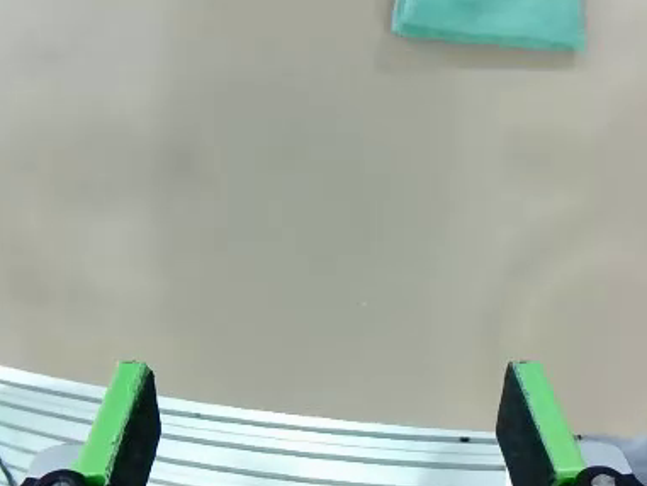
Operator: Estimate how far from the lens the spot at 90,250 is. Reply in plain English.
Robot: Along the camera's viewing axis, the spot at 90,250 is 590 mm out.
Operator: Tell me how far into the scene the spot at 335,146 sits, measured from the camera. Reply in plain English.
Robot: From the viewpoint of this photo, the spot at 335,146 is 553 mm away.
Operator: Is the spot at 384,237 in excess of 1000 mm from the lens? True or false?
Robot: False.
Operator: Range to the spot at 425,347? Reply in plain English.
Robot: In camera coordinates, the spot at 425,347 has a depth of 520 mm.
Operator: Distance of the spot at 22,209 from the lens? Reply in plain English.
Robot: The camera is separated from the spot at 22,209 by 612 mm.
